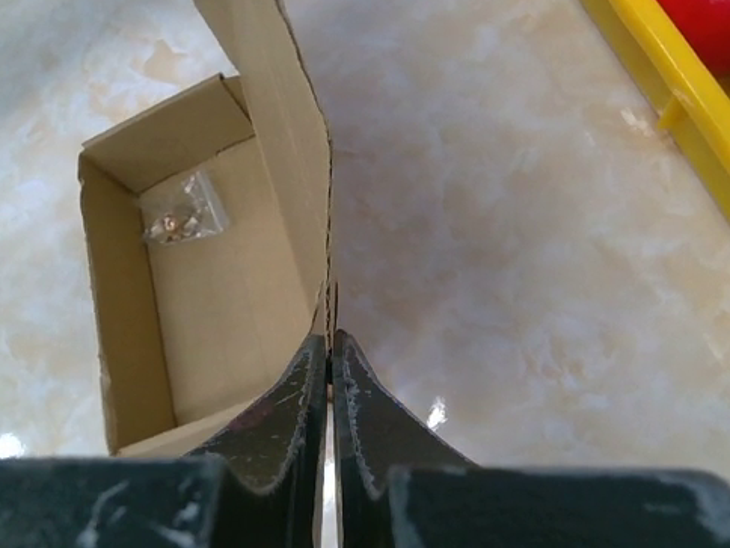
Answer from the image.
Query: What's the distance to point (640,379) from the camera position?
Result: 27.5 cm
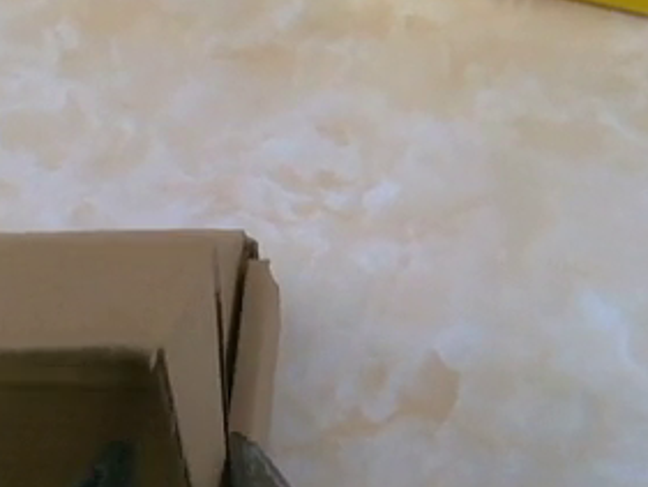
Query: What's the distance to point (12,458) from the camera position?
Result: 23.2 cm
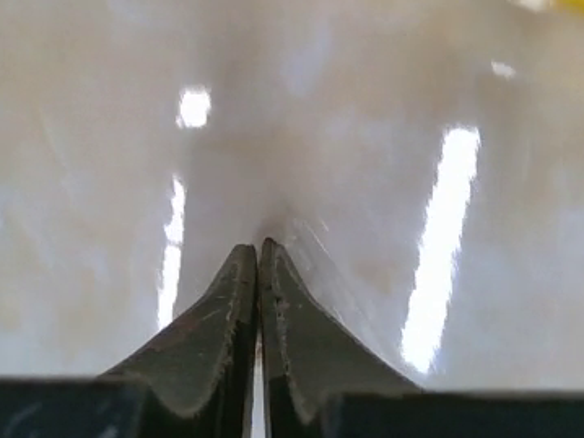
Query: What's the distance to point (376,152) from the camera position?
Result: 15.1 cm
